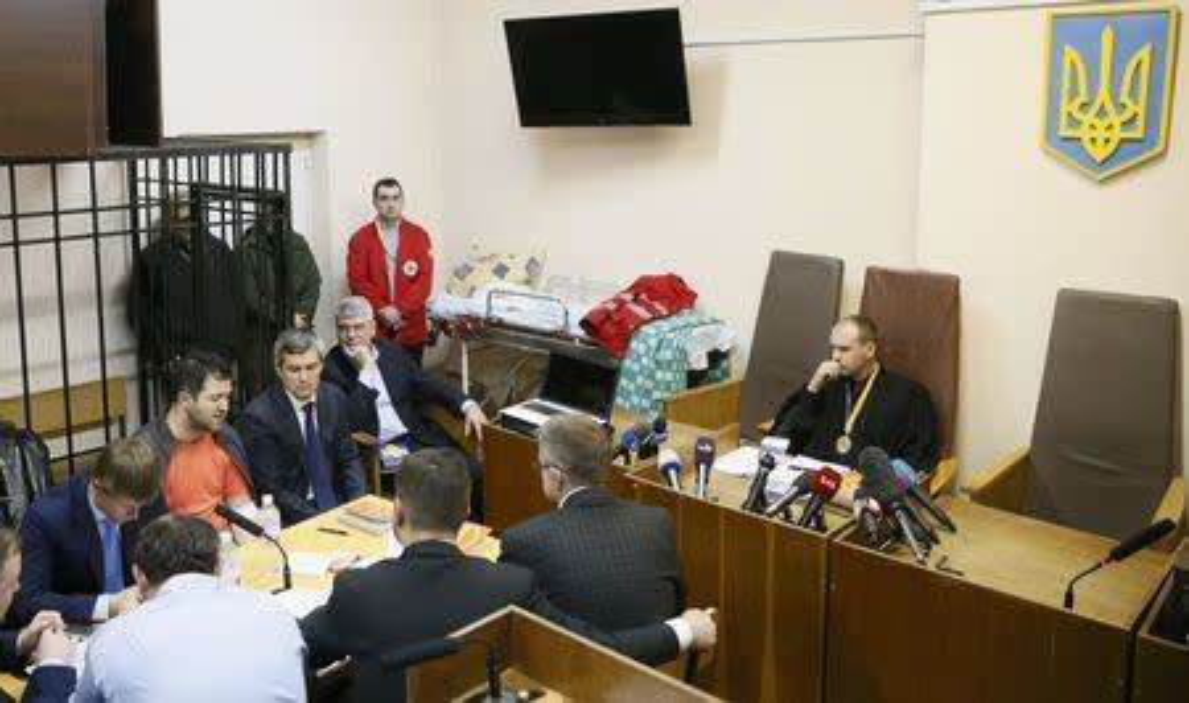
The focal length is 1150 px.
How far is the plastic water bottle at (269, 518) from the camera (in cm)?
335.9
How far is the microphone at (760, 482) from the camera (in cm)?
353.5
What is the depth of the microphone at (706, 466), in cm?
366.4
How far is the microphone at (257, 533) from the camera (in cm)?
301.8
